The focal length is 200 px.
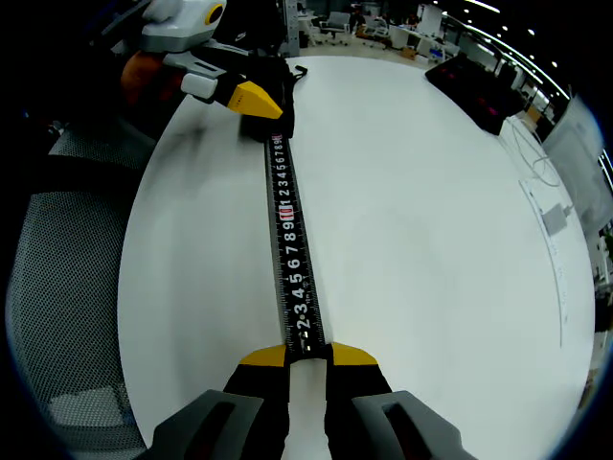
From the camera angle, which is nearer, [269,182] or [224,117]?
[269,182]

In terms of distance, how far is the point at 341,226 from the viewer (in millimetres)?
159

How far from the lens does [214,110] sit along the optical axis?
25.1 centimetres

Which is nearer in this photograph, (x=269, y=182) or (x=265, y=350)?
(x=265, y=350)

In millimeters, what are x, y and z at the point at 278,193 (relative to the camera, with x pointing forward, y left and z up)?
(151, 23, 40)

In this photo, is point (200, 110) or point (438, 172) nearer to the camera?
point (438, 172)

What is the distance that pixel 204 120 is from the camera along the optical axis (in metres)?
0.241

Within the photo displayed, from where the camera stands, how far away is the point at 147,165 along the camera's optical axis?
0.706 feet

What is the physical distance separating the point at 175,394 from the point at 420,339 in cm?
20.5

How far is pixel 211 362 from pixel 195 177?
0.185m

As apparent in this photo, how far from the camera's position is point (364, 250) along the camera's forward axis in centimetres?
15.1

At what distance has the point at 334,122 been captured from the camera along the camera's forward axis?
212 millimetres

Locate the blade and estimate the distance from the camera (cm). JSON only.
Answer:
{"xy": [289, 249], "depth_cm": 13.0}

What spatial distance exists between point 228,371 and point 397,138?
0.934 ft

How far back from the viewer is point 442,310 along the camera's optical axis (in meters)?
0.128

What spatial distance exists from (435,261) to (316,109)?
0.229m

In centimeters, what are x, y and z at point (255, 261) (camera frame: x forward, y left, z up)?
(15.2, 4.1, -1.2)

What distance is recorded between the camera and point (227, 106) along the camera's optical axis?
14.2 cm
